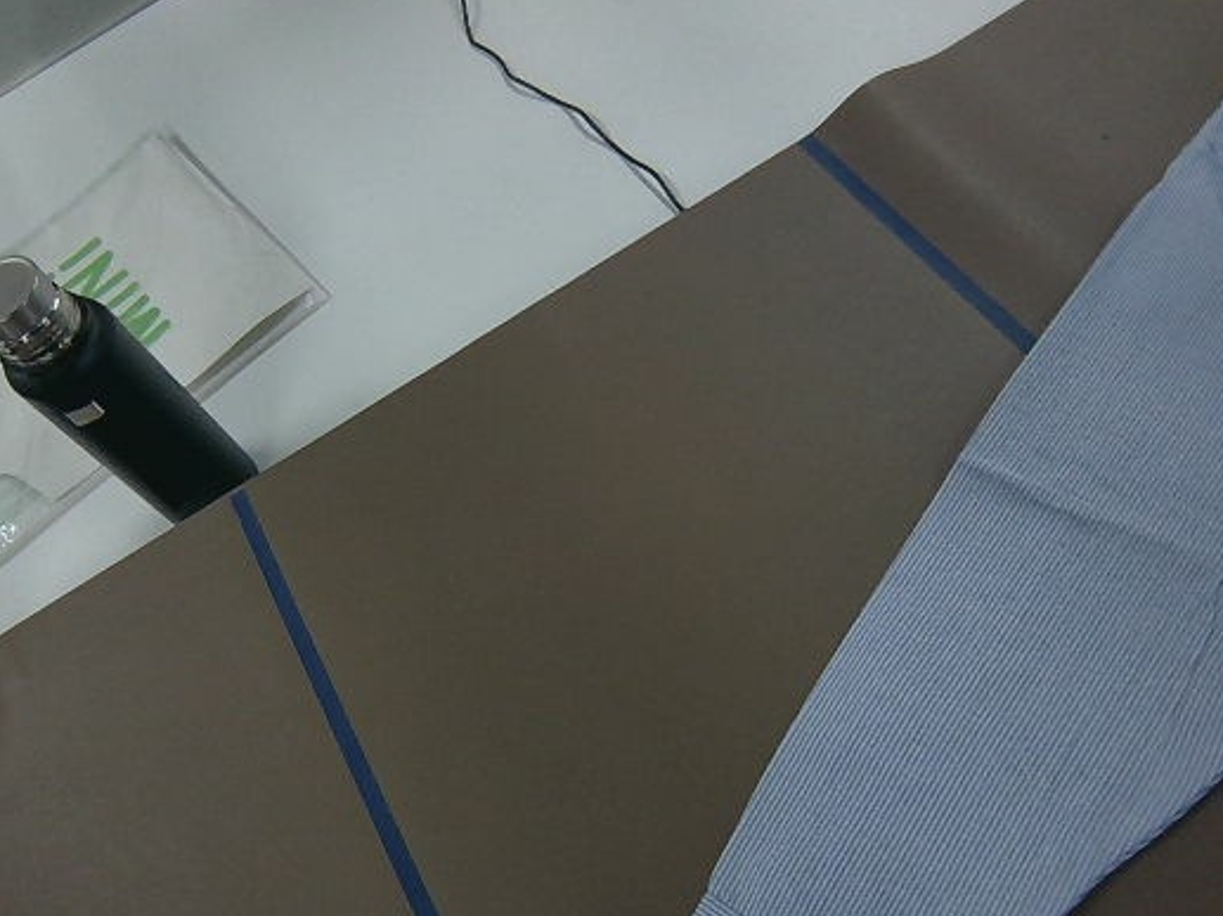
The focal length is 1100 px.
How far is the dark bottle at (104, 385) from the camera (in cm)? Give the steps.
True span ≈ 7.0 cm
Edges: (61, 429), (143, 347)
Span in the image = √((143 − 61)² + (429 − 347)²) = 116 px
Distance = focal length × true span / span in the image = 1100 × 7.0 / 116 = 66.4 cm
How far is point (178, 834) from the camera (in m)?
0.562
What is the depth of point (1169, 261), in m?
0.559
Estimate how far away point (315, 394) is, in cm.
81.6
